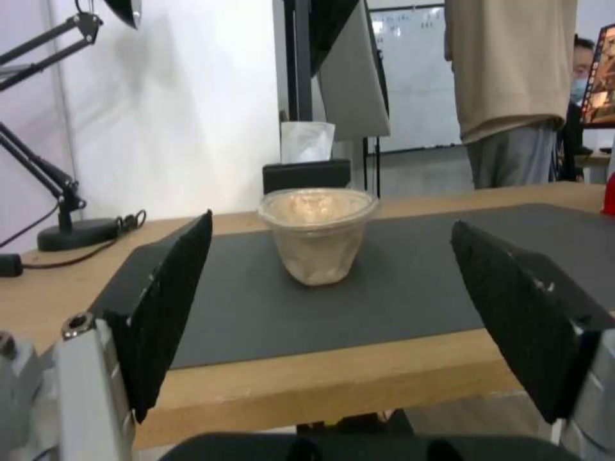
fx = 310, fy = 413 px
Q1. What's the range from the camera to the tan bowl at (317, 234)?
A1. 310 millimetres

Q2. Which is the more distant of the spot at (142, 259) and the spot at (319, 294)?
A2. the spot at (319, 294)

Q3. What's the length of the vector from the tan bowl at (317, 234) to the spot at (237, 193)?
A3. 585 millimetres

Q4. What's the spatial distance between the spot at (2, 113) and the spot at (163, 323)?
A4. 978 millimetres

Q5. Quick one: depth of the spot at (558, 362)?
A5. 81 millimetres

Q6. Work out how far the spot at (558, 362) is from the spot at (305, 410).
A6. 184 millimetres

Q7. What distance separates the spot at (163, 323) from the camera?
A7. 93 millimetres

